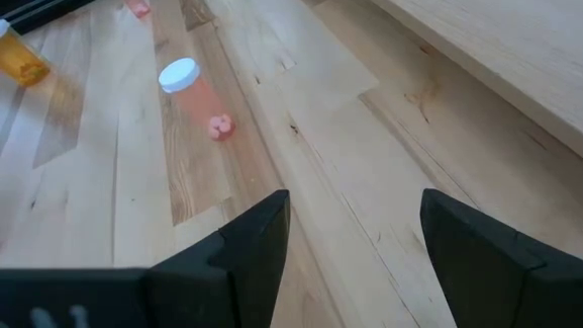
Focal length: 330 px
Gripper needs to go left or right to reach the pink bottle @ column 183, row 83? left
